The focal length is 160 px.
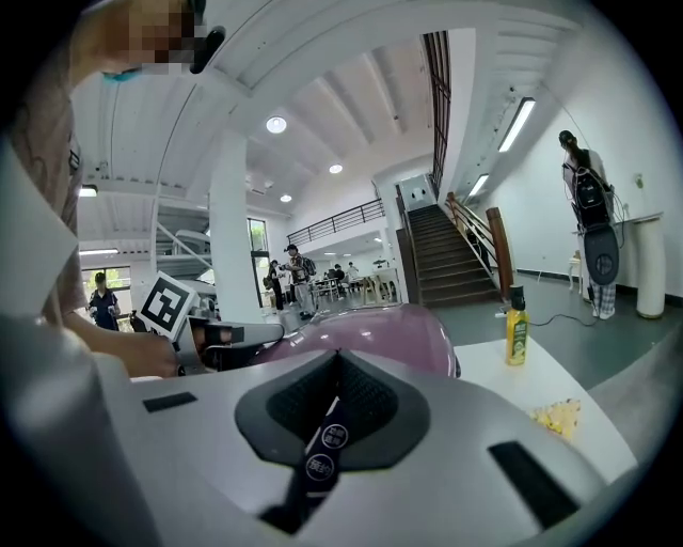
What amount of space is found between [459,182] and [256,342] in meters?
4.469

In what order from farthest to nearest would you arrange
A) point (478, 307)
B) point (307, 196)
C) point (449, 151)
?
point (307, 196) → point (449, 151) → point (478, 307)

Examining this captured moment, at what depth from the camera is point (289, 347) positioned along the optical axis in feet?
0.615

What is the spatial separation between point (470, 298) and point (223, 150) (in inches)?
138.04

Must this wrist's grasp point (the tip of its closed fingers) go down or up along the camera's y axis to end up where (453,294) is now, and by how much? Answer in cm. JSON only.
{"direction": "down", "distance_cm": 32.7}

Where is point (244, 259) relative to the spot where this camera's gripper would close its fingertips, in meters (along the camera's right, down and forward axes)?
(-0.746, -0.143, 1.060)

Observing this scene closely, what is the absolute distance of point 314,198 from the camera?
7800mm

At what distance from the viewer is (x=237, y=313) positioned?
1.068m

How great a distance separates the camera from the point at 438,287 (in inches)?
96.86

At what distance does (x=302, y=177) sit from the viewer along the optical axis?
7383 mm

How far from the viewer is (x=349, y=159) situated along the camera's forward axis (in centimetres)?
675.6

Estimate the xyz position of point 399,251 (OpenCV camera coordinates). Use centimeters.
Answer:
(88.4, -28.0, 230.6)

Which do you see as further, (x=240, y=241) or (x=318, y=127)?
(x=318, y=127)

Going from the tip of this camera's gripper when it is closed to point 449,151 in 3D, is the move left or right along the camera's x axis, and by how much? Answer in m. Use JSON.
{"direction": "right", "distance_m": 2.062}

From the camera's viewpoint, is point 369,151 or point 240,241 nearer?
point 240,241

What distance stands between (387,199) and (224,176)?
221.3cm

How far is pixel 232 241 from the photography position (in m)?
1.111

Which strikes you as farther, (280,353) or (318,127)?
(318,127)

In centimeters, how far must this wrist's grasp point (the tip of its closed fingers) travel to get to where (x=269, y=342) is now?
12.3

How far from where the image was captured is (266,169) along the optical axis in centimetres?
595.6

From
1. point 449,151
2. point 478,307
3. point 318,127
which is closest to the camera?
point 478,307

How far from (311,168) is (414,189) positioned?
5.120m

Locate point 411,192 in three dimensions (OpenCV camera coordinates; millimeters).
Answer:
(3514, -3830, 7135)

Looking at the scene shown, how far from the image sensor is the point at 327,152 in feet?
20.169

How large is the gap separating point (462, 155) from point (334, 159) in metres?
6.238

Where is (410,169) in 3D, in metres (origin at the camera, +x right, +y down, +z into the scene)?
(3.147, -4.536, 6.210)

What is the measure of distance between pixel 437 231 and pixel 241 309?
455.3 centimetres
